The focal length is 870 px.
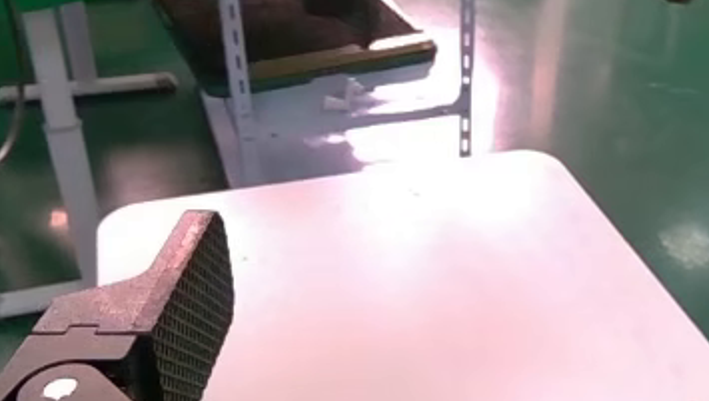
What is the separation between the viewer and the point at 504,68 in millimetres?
2826

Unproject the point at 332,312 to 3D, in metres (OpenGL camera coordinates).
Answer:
(-0.020, -0.113, -0.898)

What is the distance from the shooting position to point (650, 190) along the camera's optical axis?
2.192 meters

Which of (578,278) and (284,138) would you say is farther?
(284,138)

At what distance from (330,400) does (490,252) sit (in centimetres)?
26.0

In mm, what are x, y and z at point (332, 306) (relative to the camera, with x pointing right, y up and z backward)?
(-20, -108, -906)

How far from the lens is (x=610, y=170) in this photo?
2.287 metres

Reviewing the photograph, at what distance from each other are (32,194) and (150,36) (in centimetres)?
94.7

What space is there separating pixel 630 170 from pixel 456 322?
156.8cm

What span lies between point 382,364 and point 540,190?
0.332m

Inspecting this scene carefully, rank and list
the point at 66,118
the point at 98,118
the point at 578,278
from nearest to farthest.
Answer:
the point at 578,278 → the point at 66,118 → the point at 98,118

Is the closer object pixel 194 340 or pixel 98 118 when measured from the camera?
pixel 194 340

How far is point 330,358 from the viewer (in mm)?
844

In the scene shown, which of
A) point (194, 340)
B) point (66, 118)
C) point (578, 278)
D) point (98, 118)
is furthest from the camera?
point (98, 118)

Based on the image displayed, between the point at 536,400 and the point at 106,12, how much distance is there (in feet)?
8.878

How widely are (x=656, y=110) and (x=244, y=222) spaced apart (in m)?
1.848

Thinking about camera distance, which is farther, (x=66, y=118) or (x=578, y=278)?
(x=66, y=118)

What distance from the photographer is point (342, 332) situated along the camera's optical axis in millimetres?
871

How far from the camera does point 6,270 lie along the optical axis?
6.278 feet

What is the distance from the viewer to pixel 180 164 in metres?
2.282

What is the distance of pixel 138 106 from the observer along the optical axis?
8.389 ft

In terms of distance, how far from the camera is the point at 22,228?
204.0cm

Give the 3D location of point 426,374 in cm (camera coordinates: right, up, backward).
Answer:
(6.9, -16.1, -81.2)
